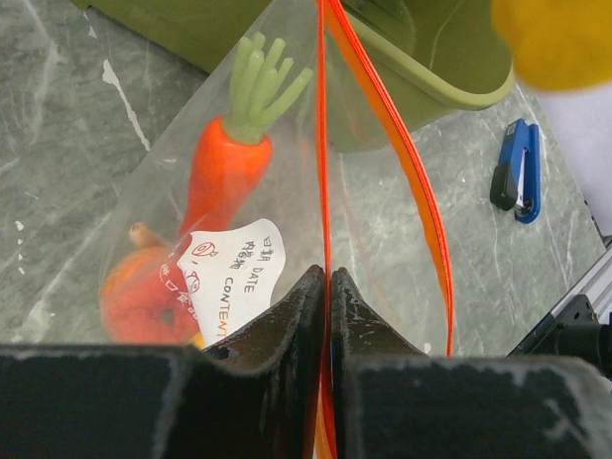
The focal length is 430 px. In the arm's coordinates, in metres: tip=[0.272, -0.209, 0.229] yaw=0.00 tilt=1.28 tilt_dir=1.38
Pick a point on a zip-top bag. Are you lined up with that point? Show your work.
Zip-top bag: at (367, 221)
Going straight down, the gripper lands at: (184, 324)
Error right in the picture ≈ 0.167 m
Error up in the picture ≈ 0.115 m
Picture right, in the arm's axes = (cos(yaw), sin(yaw)) = (cos(0.00), sin(0.00)) = (1.000, 0.000)
Picture up, in the arm's axes = (-sin(yaw), cos(yaw)) = (0.000, 1.000)
Move = error right × picture right + error up × picture up = 0.167 × (1.000, 0.000) + 0.115 × (0.000, 1.000) = (0.167, 0.115) m
Goal = tip + move = (0.272, -0.209) + (0.167, 0.115) = (0.439, -0.094) m
Distance to move = √(0.167² + 0.115²) = 0.203 m
Lined up (within 0.02 m)? 0.203 ≥ 0.02, so no
